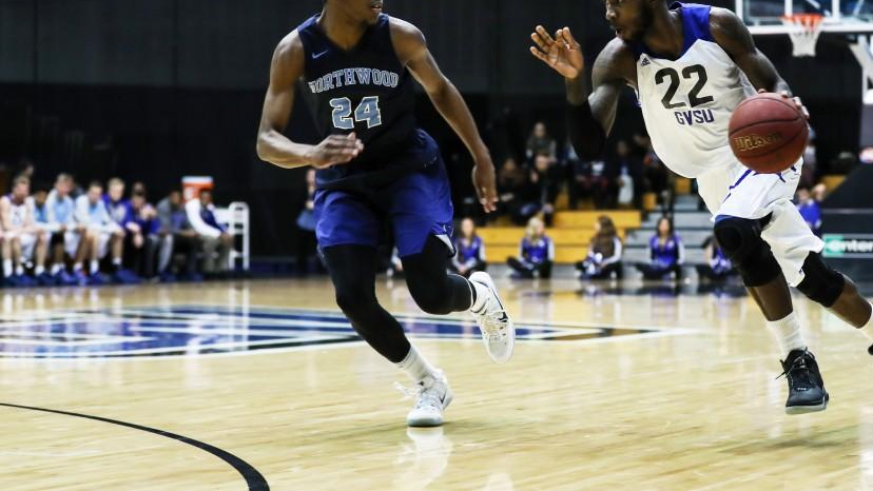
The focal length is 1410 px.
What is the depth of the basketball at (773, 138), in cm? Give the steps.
Endpoints: (727, 132), (809, 132)
True span ≈ 29.3 cm
Span in the image = 809 − 727 = 82 px
Depth = focal length × true span / span in the image = 1410 × 29.3 / 82 = 503.8 cm
